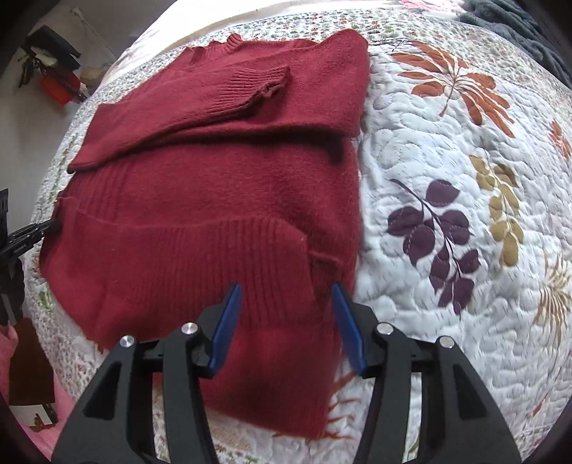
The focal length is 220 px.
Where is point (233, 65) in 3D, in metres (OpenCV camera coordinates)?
(-0.070, -0.220, 0.217)

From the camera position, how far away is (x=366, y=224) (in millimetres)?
134

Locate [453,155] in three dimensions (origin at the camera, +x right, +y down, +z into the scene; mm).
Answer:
(126, -60, 122)

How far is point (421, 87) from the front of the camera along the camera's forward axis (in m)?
0.142

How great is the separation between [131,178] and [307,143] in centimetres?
19.6

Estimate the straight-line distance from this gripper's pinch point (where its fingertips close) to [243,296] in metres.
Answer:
0.031

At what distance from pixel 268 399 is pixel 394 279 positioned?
4.41 inches

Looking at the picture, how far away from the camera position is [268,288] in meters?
0.136

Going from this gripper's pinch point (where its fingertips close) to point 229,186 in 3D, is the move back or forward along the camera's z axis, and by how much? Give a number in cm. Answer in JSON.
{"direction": "forward", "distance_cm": 3.3}

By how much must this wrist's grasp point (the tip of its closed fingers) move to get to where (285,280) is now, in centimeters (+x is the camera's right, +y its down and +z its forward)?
(-0.3, -0.8, 0.5)

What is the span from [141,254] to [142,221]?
0.033m

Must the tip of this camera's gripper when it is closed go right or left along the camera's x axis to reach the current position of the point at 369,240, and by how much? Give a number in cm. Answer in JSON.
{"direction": "right", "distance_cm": 5.0}

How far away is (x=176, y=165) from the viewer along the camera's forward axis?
182 mm

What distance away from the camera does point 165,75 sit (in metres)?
0.266

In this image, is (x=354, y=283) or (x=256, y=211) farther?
(x=256, y=211)

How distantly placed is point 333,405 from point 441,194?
159 mm

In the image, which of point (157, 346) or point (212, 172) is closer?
point (157, 346)

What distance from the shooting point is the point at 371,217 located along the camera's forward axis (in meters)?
0.133

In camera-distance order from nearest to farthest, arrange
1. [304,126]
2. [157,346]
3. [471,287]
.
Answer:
[157,346] → [471,287] → [304,126]

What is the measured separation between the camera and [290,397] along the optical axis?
0.373ft

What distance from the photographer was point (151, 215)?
176 mm

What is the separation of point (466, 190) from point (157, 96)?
0.372 metres

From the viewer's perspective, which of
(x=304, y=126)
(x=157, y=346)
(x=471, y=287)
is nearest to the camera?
(x=157, y=346)

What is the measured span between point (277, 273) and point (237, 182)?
7.6 cm

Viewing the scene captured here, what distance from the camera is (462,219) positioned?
10.8cm

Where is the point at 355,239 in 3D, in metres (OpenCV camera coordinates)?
(0.041, 0.003, 0.129)

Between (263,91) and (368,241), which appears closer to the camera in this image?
(368,241)
